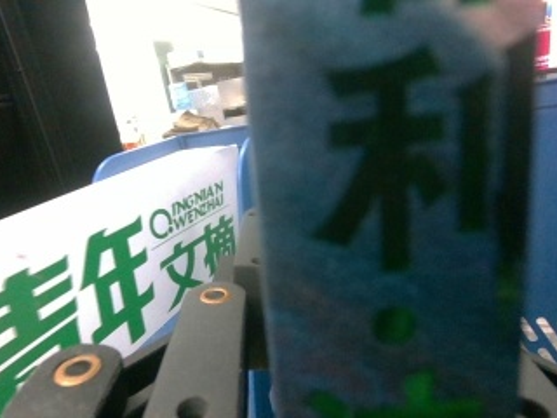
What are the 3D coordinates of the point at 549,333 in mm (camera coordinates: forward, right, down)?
(226, 161, 74)

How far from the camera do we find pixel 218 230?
234 millimetres

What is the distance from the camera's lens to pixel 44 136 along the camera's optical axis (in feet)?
3.983

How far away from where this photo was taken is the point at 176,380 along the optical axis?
0.195 feet

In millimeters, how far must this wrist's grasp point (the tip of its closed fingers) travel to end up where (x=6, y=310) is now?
103

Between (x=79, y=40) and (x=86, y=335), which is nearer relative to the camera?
(x=86, y=335)

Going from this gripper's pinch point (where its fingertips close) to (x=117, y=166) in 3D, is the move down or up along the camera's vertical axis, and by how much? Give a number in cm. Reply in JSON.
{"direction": "up", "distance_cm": 3.0}

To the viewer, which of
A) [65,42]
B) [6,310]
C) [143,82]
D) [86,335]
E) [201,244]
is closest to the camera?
[6,310]

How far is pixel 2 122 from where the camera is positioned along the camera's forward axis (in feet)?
3.944

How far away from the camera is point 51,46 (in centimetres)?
118.8

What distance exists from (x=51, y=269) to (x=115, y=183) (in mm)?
51

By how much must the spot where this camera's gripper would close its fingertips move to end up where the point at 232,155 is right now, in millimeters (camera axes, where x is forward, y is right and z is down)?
(126, -36, -40)

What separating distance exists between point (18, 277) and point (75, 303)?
2.5 centimetres

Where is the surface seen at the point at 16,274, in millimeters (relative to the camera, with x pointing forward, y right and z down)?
(129, -91, 23)

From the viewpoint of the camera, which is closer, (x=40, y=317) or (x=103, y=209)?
(x=40, y=317)

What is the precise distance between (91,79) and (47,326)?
133.1 centimetres

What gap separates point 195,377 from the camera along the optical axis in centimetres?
6.0

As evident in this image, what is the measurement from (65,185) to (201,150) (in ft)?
4.074

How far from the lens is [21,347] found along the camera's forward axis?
0.420ft

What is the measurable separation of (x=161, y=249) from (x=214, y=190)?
0.174ft

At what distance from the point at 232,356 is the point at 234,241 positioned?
0.184m

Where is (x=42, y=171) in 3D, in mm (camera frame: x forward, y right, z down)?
(1263, -799, -127)

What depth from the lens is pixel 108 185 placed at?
0.173 m

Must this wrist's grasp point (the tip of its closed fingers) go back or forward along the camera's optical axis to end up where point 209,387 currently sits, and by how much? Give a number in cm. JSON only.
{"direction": "back", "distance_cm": 5.4}

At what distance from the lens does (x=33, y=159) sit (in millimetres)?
1260

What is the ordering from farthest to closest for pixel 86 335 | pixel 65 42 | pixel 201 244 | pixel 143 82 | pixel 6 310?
pixel 143 82, pixel 65 42, pixel 201 244, pixel 86 335, pixel 6 310

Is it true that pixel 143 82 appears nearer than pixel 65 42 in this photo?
No
